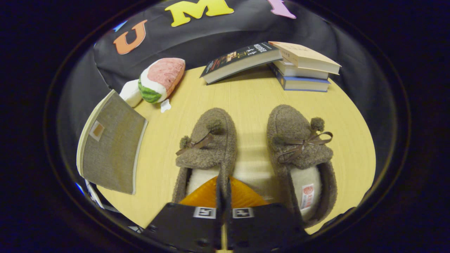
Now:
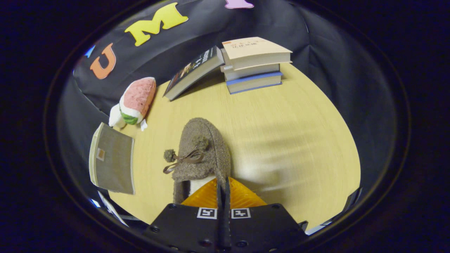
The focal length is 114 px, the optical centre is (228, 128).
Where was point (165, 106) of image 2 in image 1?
[198, 89]
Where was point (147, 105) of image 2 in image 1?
[174, 85]
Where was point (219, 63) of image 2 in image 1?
[277, 57]
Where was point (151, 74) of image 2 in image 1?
[179, 58]
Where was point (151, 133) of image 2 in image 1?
[175, 116]
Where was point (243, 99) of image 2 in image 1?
[297, 97]
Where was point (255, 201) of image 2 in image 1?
on the gripper
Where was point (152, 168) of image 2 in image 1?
[172, 161]
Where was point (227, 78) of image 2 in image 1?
[284, 74]
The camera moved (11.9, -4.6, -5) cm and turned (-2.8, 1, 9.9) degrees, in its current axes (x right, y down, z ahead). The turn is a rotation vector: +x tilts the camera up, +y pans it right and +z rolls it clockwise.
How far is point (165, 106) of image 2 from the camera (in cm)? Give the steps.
Match in image 1: (198, 89)
Lens distortion: too large to triangulate
Estimated depth ≈ 38.6 cm
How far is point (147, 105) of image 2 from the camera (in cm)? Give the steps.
Match in image 1: (174, 85)
Lens distortion: too large to triangulate
Estimated depth ≈ 40.0 cm
